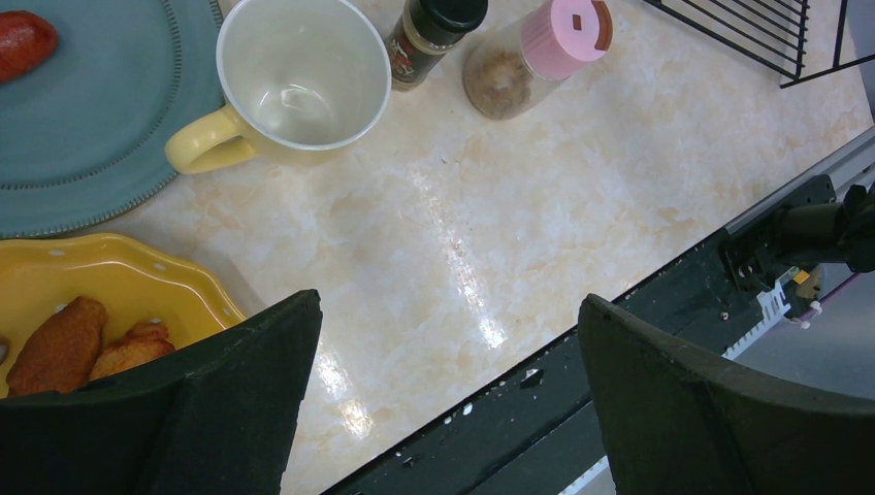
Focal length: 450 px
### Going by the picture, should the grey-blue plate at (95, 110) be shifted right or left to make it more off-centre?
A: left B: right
A

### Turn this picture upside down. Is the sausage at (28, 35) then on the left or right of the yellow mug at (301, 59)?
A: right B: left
A

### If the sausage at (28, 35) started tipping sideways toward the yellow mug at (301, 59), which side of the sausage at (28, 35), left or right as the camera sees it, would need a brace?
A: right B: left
A

